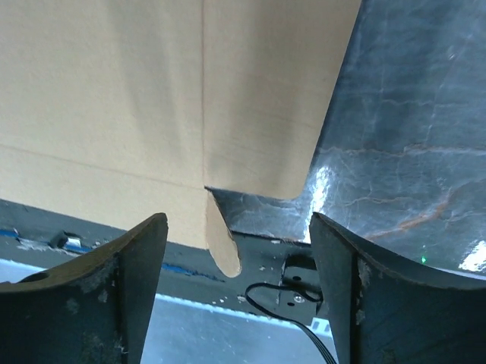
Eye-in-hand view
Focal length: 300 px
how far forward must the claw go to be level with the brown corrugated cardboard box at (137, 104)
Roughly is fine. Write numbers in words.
Fifty millimetres
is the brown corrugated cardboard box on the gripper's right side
No
